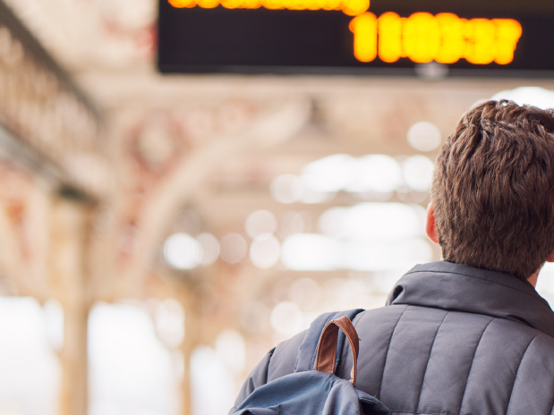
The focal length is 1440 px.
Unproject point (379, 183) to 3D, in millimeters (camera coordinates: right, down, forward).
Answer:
(1474, -343, 20810)

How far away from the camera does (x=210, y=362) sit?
32.5m

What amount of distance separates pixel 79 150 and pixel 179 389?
10.9 m

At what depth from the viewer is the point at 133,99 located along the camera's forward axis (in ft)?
39.1

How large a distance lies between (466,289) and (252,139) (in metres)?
11.2

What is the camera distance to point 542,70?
16.7 ft

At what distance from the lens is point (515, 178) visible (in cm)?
180

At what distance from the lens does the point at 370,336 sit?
6.03ft

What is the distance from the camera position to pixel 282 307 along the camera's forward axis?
4164cm

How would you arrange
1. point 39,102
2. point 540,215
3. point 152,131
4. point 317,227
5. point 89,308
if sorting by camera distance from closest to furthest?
point 540,215 < point 39,102 < point 89,308 < point 152,131 < point 317,227

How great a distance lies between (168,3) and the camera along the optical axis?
5.23 m

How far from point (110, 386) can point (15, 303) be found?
26.6 feet

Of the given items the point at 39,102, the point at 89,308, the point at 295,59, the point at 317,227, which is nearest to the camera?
the point at 295,59

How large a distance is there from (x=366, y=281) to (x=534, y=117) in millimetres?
32578

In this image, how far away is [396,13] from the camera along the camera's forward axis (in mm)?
5160

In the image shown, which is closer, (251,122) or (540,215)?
(540,215)

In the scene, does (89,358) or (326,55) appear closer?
(326,55)

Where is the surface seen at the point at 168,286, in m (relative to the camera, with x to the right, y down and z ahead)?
(-1.58, 1.16, 21.46)

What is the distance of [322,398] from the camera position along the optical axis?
179 centimetres

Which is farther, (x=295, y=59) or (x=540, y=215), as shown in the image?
(x=295, y=59)

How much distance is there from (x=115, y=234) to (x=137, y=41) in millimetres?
2620

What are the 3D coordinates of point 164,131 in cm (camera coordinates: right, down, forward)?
(-123, -83, 1601)

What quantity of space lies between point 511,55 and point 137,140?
870 cm
